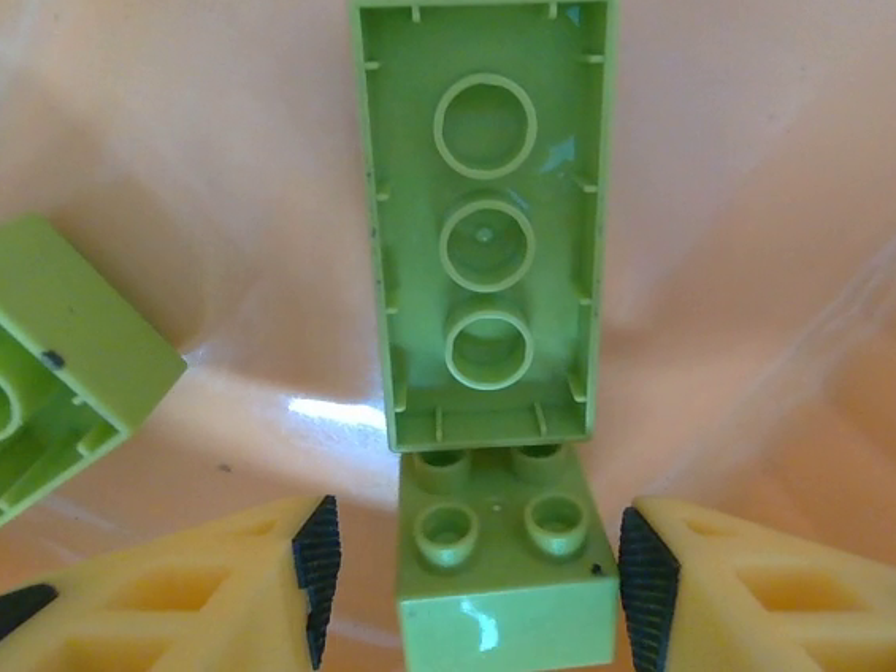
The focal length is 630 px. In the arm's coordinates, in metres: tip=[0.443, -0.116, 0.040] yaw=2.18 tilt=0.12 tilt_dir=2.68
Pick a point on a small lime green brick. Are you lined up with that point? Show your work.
Small lime green brick: at (503, 561)
Spot straight below the gripper: (479, 523)
Error right in the picture: about 0.002 m
Error up in the picture: about 0.000 m
Picture right, in the arm's axes = (cos(yaw), sin(yaw)) = (cos(2.18), sin(2.18)) = (-0.572, 0.820)
Picture up, in the arm's axes = (-sin(yaw), cos(yaw)) = (-0.820, -0.572)
Move = error right * picture right + error up * picture up = 0.002 * (-0.572, 0.820) + 0.000 * (-0.820, -0.572) = (-0.001, 0.002) m
Target = tip + move = (0.443, -0.116) + (-0.001, 0.002) = (0.442, -0.114) m
Distance to move = sqrt((-0.001)^2 + 0.002^2) = 0.002 m
Lined up (within 0.02 m)? 0.002 < 0.02, so yes
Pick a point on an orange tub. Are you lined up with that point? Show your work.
Orange tub: at (796, 149)
Spot straight below the gripper: (479, 523)
Error right in the picture: about 0.051 m
Error up in the picture: about 0.051 m
Picture right, in the arm's axes = (cos(yaw), sin(yaw)) = (cos(2.18), sin(2.18)) = (-0.572, 0.820)
Picture up, in the arm's axes = (-sin(yaw), cos(yaw)) = (-0.820, -0.572)
Move = error right * picture right + error up * picture up = 0.051 * (-0.572, 0.820) + 0.051 * (-0.820, -0.572) = (-0.071, 0.013) m
Target = tip + move = (0.443, -0.116) + (-0.071, 0.013) = (0.372, -0.103) m
Distance to move = sqrt((-0.071)^2 + 0.013^2) = 0.072 m
Lined up (within 0.02 m)? 0.072 >= 0.02, so no
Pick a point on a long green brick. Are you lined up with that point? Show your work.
Long green brick: at (487, 229)
Spot straight below the gripper: (479, 523)
Error right in the picture: about 0.003 m
Error up in the picture: about 0.044 m
Picture right, in the arm's axes = (cos(yaw), sin(yaw)) = (cos(2.18), sin(2.18)) = (-0.572, 0.820)
Picture up, in the arm's axes = (-sin(yaw), cos(yaw)) = (-0.820, -0.572)
Move = error right * picture right + error up * picture up = 0.003 * (-0.572, 0.820) + 0.044 * (-0.820, -0.572) = (-0.038, -0.023) m
Target = tip + move = (0.443, -0.116) + (-0.038, -0.023) = (0.405, -0.139) m
Distance to move = sqrt((-0.038)^2 + (-0.023)^2) = 0.044 m
Lined up (within 0.02 m)? 0.044 >= 0.02, so no
